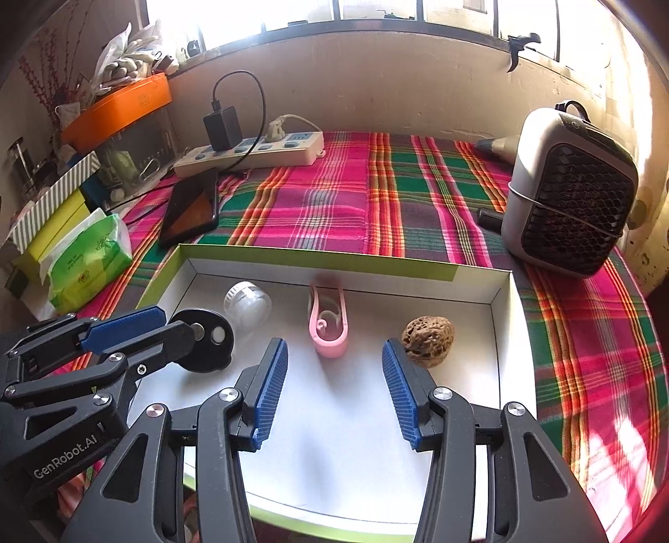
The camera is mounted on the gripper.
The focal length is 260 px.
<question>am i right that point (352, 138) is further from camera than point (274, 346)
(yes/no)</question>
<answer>yes</answer>
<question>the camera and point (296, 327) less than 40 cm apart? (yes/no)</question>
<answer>yes</answer>
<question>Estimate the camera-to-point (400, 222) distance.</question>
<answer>22.3 cm</answer>
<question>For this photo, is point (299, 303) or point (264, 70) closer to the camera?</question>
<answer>point (299, 303)</answer>
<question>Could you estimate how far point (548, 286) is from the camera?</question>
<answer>16.0 cm</answer>
